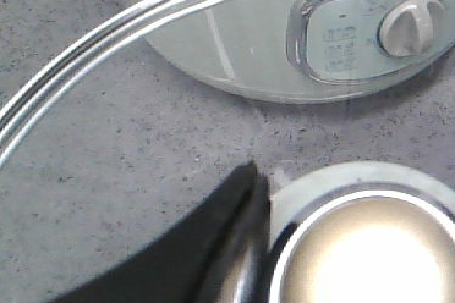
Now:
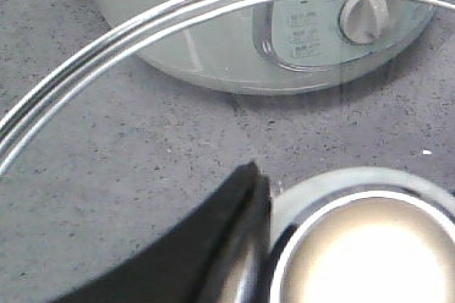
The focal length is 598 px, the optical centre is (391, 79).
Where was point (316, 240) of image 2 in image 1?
moved
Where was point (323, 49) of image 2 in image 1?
[359, 63]
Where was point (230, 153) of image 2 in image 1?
[259, 164]
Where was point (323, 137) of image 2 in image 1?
[356, 148]
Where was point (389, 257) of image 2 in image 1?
moved
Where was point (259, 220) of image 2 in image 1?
on the gripper
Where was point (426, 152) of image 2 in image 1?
out of view
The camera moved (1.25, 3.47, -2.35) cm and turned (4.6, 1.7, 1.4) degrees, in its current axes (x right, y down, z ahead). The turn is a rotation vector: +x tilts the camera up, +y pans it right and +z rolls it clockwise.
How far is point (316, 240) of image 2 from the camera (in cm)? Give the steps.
Same point in image 1: it moved, so can't triangulate
Depth by eye: about 10.9 cm
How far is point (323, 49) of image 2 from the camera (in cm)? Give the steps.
Same point in image 1: (359, 63)
Lens distortion: small
Without the rotation = (359, 63) rotated by (-4.6, -1.7, -1.4) degrees = (341, 112)
Parallax in y = 112 - 49 = 63 px
Pixels from centre = 112 - 79 = 33 px
Depth = (focal length * move down - pixels from centre * move ahead) / parallax = (598 * 3.47 - 33 * (-2.35)) / 63 = (2075.06 - (-77.55)) / 63 = 2152.61 / 63 = 34.2 cm
